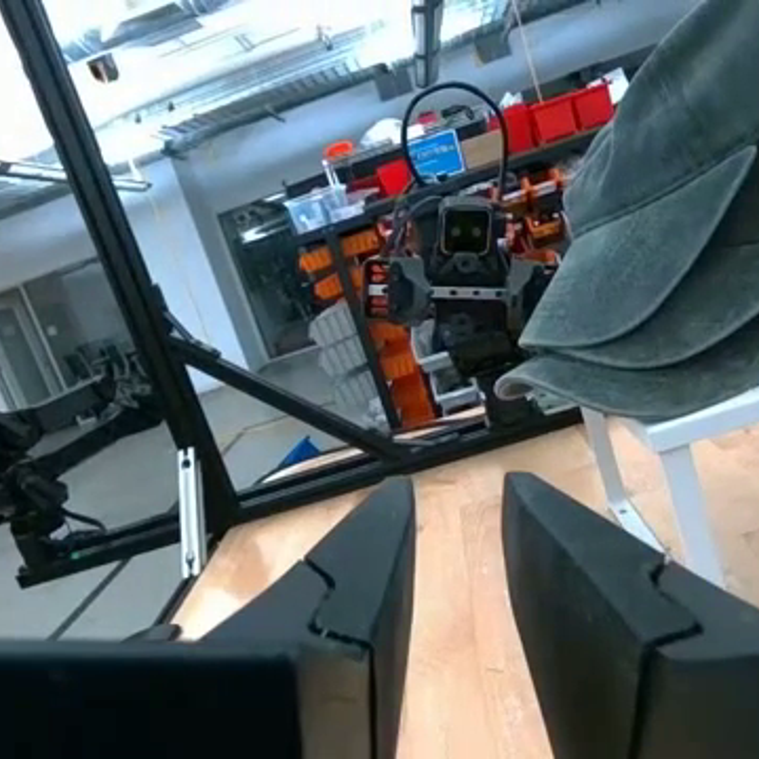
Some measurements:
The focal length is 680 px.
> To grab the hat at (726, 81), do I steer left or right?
Should be right.
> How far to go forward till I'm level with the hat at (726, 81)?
Roughly 26.0 centimeters ahead of the tips.
